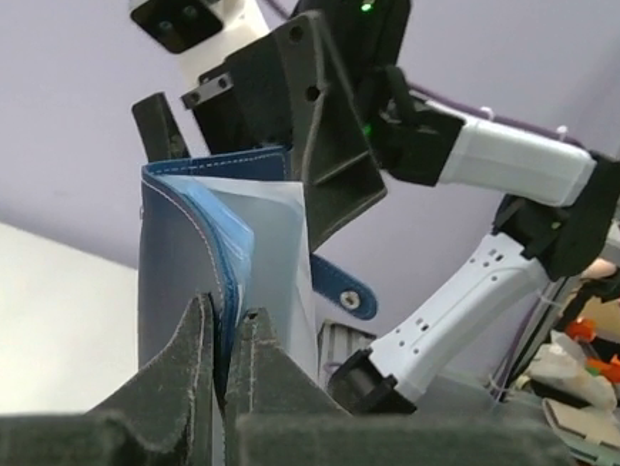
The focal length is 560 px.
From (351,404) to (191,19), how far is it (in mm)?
427

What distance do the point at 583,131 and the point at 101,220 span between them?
0.737 m

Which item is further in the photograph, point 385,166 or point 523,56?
point 523,56

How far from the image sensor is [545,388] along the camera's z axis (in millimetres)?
958

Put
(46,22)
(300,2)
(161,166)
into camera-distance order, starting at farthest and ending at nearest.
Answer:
(46,22)
(300,2)
(161,166)

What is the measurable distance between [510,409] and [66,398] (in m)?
0.667

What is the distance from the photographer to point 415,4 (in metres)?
0.739

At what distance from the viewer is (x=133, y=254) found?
0.928m

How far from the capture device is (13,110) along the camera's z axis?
85.0cm

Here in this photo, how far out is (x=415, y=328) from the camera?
1.959 feet

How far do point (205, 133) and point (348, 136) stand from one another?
0.099m

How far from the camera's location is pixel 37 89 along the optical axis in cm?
83.5

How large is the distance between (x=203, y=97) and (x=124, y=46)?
556 mm

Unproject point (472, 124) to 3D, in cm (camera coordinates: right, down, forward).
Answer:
(12.4, -8.3, 44.2)

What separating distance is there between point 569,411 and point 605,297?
0.718ft

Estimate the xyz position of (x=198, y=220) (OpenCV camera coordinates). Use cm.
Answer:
(-2.9, -0.3, 14.4)

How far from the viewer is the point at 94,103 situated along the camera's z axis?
83.6 cm

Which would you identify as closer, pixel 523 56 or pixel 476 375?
pixel 523 56

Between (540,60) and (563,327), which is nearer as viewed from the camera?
(540,60)

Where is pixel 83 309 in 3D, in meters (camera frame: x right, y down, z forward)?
(-0.318, 0.108, 0.756)

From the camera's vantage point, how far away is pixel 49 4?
0.787 metres

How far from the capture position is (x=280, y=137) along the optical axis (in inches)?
12.13

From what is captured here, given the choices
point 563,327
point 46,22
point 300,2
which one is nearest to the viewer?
point 300,2
